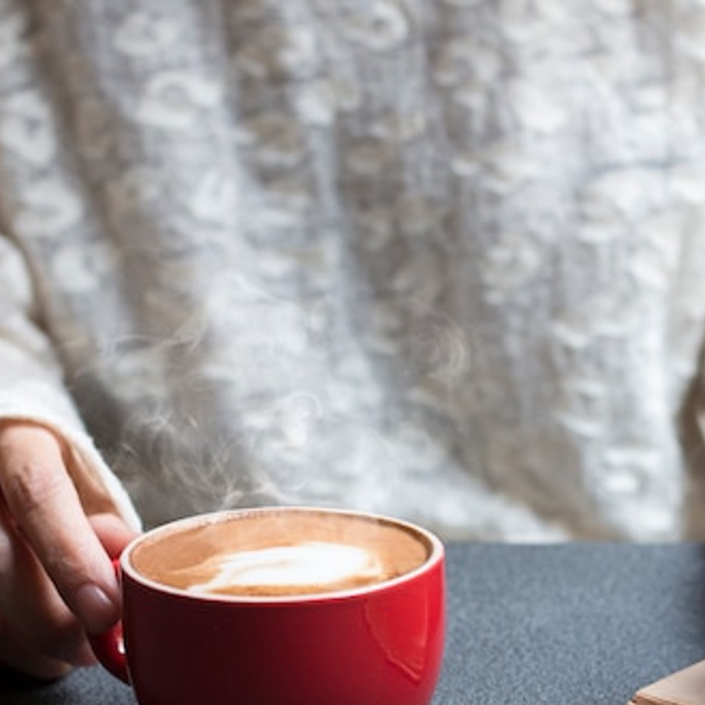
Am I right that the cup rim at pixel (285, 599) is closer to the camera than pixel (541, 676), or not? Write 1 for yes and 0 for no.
1

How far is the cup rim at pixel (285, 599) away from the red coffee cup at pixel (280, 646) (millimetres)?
I get 14 millimetres.

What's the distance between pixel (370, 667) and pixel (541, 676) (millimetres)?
Looks like 126 millimetres.

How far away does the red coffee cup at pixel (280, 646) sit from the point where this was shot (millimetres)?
Roughly 631 millimetres from the viewpoint.

